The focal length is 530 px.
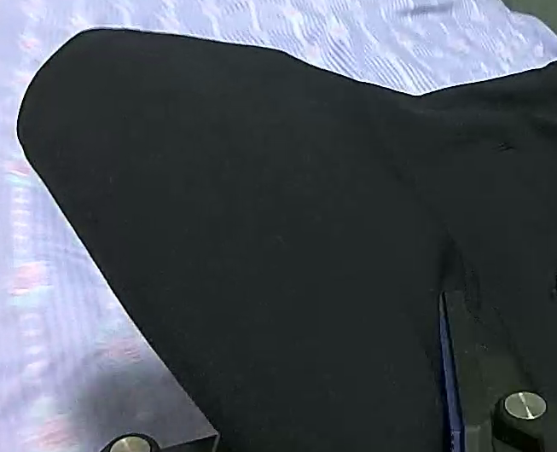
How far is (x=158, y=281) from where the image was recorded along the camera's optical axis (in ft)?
0.299

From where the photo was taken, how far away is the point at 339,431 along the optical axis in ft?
0.255

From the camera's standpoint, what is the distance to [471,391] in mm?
78

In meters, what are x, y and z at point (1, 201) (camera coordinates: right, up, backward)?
(-0.186, 0.011, -0.313)

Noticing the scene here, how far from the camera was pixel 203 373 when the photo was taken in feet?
0.269

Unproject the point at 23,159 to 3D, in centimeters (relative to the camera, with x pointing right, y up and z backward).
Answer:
(-18.5, 4.2, -34.2)

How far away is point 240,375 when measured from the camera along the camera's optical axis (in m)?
0.082

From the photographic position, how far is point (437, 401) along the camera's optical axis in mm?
84

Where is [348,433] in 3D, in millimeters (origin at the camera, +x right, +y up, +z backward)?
(10, -33, -78)

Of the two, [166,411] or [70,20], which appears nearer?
[166,411]

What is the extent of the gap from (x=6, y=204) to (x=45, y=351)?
10.7 centimetres

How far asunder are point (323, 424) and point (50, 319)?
0.789 feet

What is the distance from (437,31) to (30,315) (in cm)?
64.6

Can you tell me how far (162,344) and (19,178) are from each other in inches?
11.61

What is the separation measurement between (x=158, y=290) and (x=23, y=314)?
225 millimetres

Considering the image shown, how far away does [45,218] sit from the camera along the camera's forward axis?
12.37 inches

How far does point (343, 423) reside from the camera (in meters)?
0.079

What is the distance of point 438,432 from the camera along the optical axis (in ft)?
0.261

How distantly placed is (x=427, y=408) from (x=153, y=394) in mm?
209

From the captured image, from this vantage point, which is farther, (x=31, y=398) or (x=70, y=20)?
(x=70, y=20)
